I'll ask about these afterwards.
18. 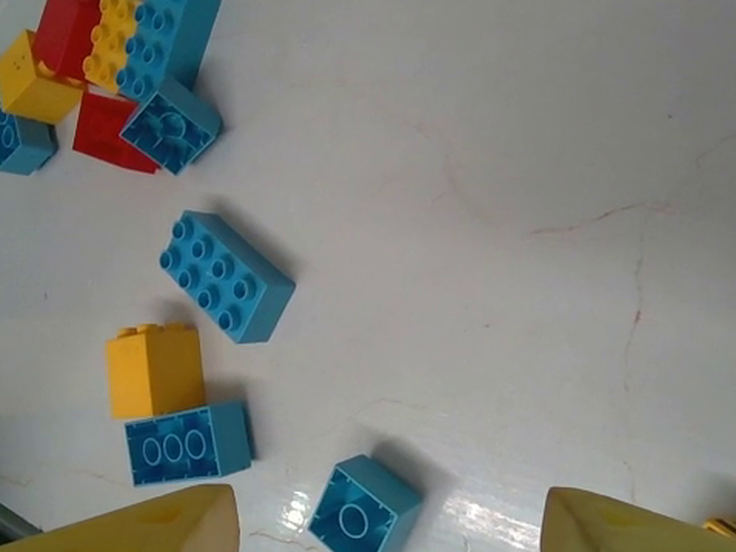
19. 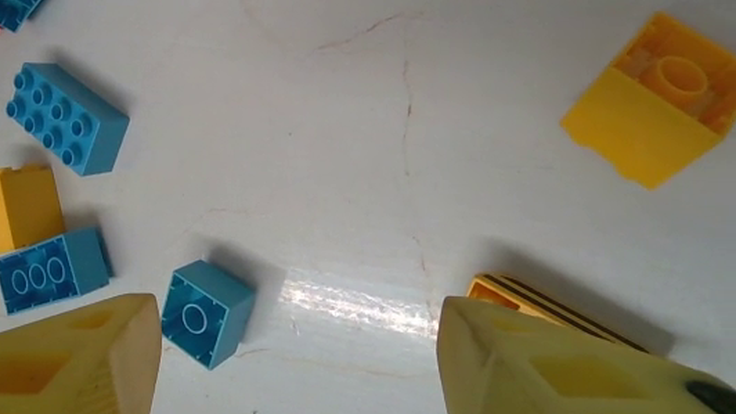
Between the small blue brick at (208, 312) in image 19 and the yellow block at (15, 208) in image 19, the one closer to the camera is the small blue brick.
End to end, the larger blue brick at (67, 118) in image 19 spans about 3 in.
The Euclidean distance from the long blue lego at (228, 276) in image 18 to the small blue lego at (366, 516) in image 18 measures 5 in.
